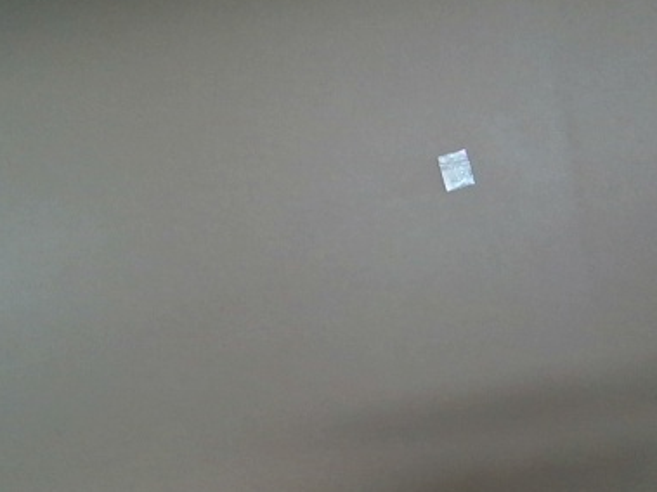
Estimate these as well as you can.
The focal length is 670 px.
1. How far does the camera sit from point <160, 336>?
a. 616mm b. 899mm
a
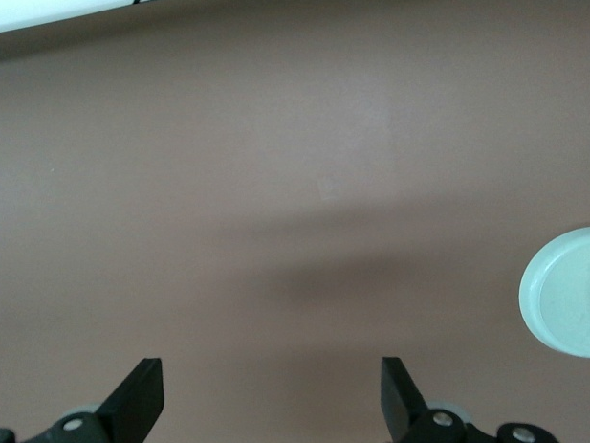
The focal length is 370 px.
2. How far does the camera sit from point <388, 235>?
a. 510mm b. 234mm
a
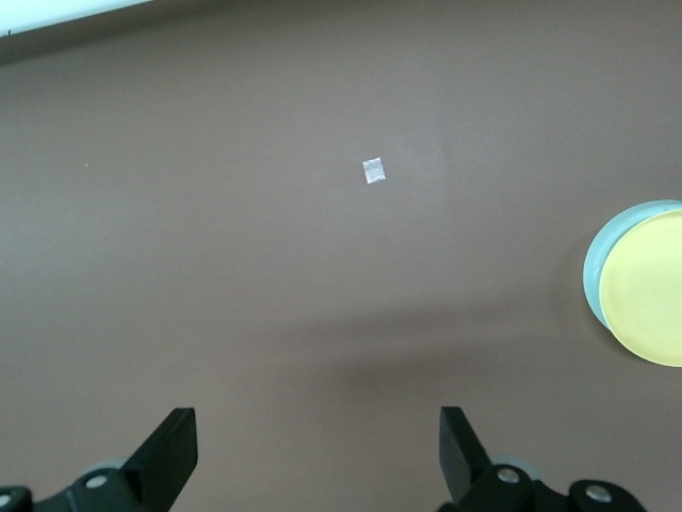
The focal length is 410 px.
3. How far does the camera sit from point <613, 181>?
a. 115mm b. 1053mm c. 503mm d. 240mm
c
